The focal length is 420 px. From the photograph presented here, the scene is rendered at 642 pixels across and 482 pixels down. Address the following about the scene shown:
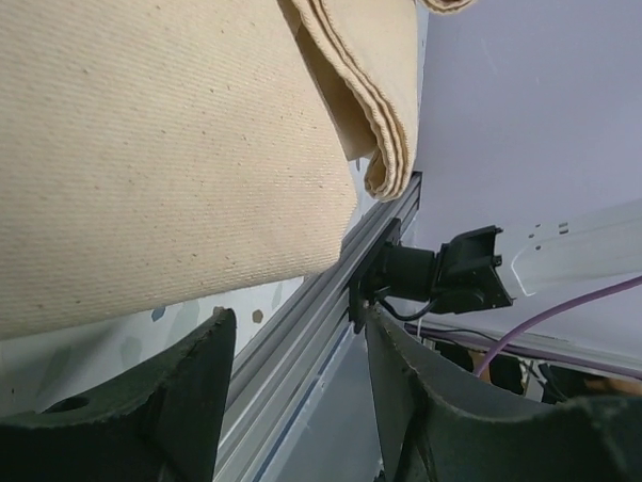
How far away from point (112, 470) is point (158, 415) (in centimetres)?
1.6

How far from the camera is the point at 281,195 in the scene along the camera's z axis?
0.082m

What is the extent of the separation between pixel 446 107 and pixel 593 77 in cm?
21.0

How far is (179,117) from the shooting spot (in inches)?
2.55

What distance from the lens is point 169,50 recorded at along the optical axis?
0.063m

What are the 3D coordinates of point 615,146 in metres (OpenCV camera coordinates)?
(0.448, -0.143, 0.623)

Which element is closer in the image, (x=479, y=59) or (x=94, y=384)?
(x=94, y=384)

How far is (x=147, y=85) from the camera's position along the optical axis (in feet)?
0.198

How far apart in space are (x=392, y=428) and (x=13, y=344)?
0.104 m

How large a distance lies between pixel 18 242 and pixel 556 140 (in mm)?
741

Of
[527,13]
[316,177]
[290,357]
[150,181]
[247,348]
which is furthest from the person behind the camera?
[527,13]

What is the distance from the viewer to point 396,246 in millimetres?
500

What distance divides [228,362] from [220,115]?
8.5 cm

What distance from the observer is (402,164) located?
0.196 meters

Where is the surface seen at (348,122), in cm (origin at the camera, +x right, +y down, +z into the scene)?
(1.1, -5.0, 17.6)

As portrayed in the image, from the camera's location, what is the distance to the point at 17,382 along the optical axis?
4.53 inches

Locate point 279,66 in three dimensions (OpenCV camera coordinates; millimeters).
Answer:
(-8, -35, 84)

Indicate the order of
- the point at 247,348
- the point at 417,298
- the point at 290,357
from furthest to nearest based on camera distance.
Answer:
the point at 417,298, the point at 290,357, the point at 247,348

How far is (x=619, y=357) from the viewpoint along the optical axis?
28.98 inches

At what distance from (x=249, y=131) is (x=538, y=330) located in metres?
0.847

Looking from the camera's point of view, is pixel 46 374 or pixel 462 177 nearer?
pixel 46 374

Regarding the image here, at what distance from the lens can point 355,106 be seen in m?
0.172

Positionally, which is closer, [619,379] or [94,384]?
[94,384]
